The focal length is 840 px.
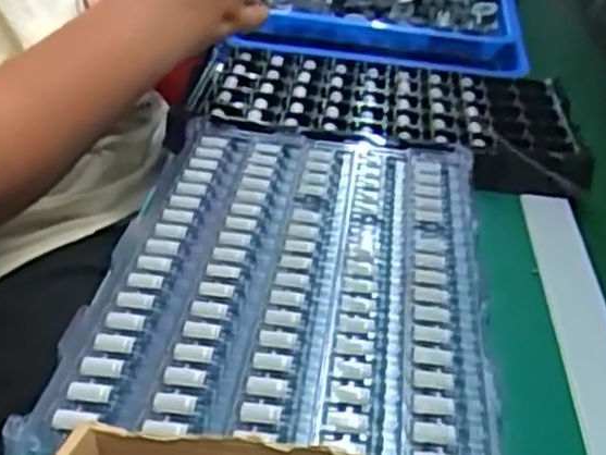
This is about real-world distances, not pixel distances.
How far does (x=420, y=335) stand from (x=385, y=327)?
0.069 ft

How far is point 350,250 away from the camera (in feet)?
1.78

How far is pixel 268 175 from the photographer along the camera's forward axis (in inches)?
24.92

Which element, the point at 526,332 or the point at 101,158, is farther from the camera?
the point at 101,158

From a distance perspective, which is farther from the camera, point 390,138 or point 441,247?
point 390,138

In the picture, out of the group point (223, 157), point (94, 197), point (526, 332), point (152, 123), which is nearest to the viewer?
point (526, 332)

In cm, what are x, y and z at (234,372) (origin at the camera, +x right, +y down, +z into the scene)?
(-3.6, 7.6, 44.1)

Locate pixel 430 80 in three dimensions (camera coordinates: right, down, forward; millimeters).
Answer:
(126, -146, 825)

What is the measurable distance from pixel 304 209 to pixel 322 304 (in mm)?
110

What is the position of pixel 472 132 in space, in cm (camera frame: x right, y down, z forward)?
(15.0, -8.4, 73.5)

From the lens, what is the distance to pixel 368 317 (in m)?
0.49

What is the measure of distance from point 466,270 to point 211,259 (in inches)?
6.51

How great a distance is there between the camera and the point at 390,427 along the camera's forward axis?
0.41m

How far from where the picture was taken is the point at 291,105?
0.75 metres

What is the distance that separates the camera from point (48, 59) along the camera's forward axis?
61.0 cm

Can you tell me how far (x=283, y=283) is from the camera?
509mm

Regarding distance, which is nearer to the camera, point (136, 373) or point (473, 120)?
point (136, 373)

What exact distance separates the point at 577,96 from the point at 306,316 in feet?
3.66

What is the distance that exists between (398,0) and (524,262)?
0.41 m

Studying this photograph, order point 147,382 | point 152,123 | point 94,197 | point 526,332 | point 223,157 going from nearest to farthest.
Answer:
1. point 147,382
2. point 526,332
3. point 223,157
4. point 94,197
5. point 152,123

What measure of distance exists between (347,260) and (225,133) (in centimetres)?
20.0

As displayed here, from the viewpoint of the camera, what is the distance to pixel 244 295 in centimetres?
50.6

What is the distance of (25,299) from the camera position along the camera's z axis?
674mm
